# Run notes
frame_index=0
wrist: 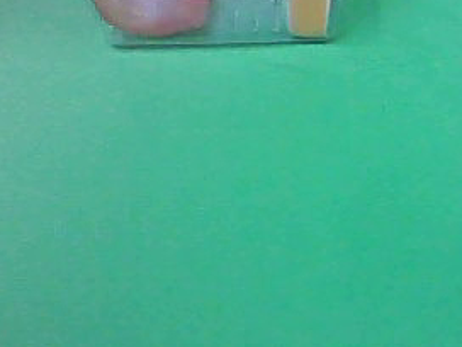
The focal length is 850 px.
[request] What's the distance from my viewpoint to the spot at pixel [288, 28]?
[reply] 17 in
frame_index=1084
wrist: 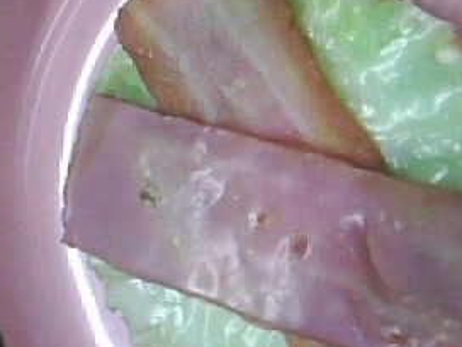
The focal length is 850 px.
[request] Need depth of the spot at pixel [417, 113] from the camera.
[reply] 8 in
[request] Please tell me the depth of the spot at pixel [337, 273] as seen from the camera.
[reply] 8 in
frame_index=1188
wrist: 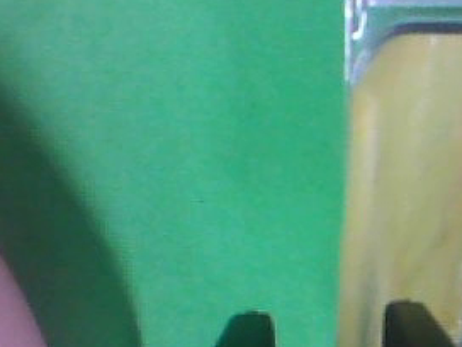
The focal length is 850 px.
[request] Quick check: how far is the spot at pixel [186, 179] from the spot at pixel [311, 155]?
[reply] 1 in
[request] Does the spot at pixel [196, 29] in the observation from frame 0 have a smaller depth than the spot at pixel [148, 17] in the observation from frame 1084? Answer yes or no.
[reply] no
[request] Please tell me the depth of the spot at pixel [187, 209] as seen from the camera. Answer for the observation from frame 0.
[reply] 15 in
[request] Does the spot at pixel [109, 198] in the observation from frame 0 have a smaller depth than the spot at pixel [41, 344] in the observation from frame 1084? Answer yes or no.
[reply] no
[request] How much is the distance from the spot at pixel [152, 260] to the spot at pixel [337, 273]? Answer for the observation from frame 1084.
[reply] 2 in
